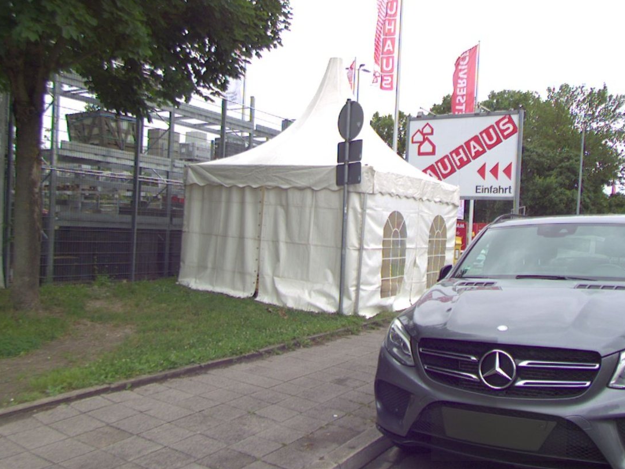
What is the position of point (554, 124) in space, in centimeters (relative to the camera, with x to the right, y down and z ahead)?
(2693, -1172, 6367)

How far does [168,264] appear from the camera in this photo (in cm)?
1248

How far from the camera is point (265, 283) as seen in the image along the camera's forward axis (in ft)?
32.9

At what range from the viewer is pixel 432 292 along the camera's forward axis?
13.9 ft

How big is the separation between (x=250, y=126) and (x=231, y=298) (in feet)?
20.9

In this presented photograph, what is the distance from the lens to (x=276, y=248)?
9.95 metres

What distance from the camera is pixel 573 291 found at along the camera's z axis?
142 inches

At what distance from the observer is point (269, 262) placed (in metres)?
10.0

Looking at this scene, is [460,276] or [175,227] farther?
[175,227]

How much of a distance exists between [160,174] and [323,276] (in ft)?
15.0

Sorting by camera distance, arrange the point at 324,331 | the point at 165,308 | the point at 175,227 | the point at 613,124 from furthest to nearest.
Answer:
the point at 613,124 > the point at 175,227 > the point at 165,308 > the point at 324,331

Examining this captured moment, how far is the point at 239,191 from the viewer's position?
34.6 ft

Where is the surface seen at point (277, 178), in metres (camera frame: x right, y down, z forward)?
(-0.60, -0.94, 9.96)

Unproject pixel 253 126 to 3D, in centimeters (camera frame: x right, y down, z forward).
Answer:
(-152, -270, 1504)

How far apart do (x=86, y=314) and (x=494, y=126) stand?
15770mm

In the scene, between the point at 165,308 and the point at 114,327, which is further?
the point at 165,308

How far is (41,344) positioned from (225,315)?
2.48 metres

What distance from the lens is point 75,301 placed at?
869cm

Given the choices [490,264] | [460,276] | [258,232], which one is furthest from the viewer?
[258,232]

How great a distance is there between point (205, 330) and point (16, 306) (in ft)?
7.94

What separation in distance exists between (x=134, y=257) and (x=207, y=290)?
2.71 m

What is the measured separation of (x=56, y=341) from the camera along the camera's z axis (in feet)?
21.0

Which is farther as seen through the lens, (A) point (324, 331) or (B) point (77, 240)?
(B) point (77, 240)
